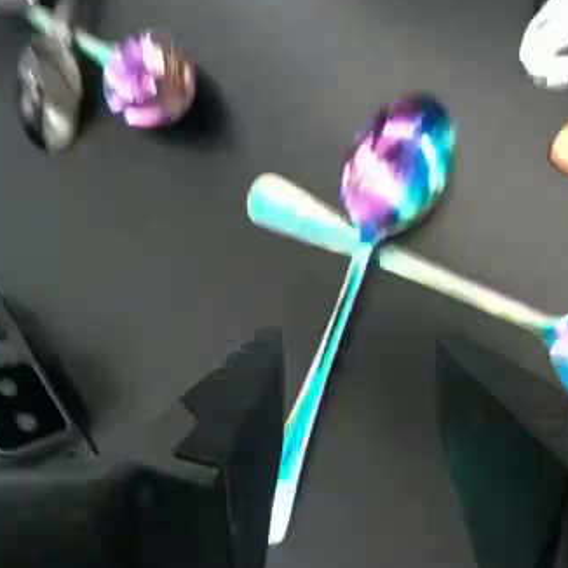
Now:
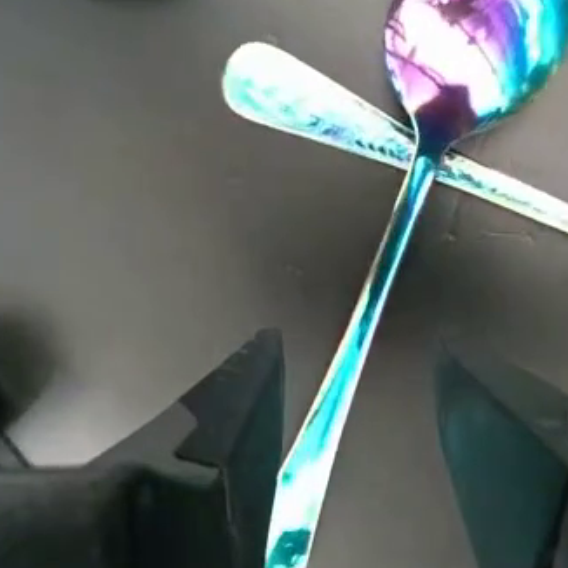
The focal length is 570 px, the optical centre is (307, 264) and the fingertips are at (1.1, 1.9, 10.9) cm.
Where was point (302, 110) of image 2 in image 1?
[292, 218]
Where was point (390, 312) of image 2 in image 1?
[344, 346]
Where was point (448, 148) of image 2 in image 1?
[379, 242]
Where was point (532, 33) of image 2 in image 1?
[431, 173]
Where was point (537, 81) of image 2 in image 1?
[434, 201]
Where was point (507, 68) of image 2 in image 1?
[417, 193]
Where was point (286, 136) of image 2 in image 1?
[281, 237]
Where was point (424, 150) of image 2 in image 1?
[361, 243]
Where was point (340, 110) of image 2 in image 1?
[316, 218]
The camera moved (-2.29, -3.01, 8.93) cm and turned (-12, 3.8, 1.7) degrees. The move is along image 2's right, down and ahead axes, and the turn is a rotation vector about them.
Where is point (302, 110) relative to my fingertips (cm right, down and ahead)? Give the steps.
Match in image 1: (292, 218)
Lens distortion: small
Corrected for the turn = (292, 218) rotated by (12, -3.8, -1.7) degrees = (249, 95)
Parallax in x = 249 - 302 = -53 px
Pixels from centre = 249 - 307 = -58 px
Depth = (focal length · move right - pixels from centre · move ahead) / parallax = (570 · (-2.29) - (-58) · 8.93) / (-53) = (-1305.3 - (-517.94)) / (-53) = -787.36 / (-53) = 14.9 cm
Right of the camera = (x - centre x) · depth / focal length = (302 - 307) · 14.9 / 570 = -0.1 cm
Down from the camera = (y - centre y) · depth / focal length = (110 - 264) · 14.9 / 570 = -4.0 cm
From the fingertips = (right, down, depth) - fingertips = (-0.1, -4.0, 14.9) - (1.1, 1.9, 10.9) = (-1.2, -5.9, 4.0) cm
Between the fingers? no
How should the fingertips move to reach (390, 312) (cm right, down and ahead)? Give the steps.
Match in image 1: (344, 346)
Lens distortion: small
Corrected for the turn = (344, 346) rotated by (12, -3.8, -1.7) degrees = (306, 225)
Parallax in y = 225 - 312 = -87 px
Pixels from centre = 225 - 264 = -39 px
Depth = (focal length · move down - pixels from centre · move ahead) / parallax = (570 · (-3.01) - (-39) · 8.93) / (-87) = (-1715.7 - (-348.27)) / (-87) = -1367.43 / (-87) = 15.7 cm
Right of the camera = (x - centre x) · depth / focal length = (390 - 307) · 15.7 / 570 = 2.3 cm
Down from the camera = (y - centre y) · depth / focal length = (312 - 264) · 15.7 / 570 = 1.3 cm
From the fingertips = (right, down, depth) - fingertips = (2.3, 1.3, 15.7) - (1.1, 1.9, 10.9) = (1.2, -0.6, 4.8) cm
Between the fingers? no
